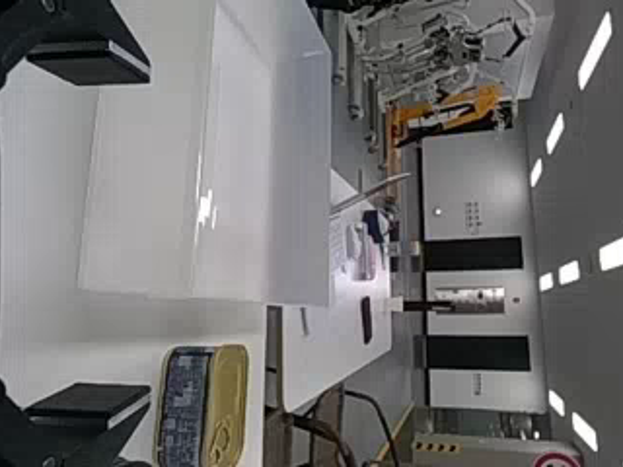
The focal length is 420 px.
(1) the depth at the bin at pixel (143,195)?
Solution: Close to 27.1 centimetres.
(2) Which of the spot at (300,248) or the spot at (620,292) is the shorter distance from the camera?
Solution: The spot at (300,248) is closer.
(3) Could you estimate how far the spot at (82,310) is from the camera?
Solution: Around 28.8 centimetres.
(4) From the viewpoint of this shot, is the spot at (145,144) under 60 centimetres away? Answer yes or no.
Solution: Yes
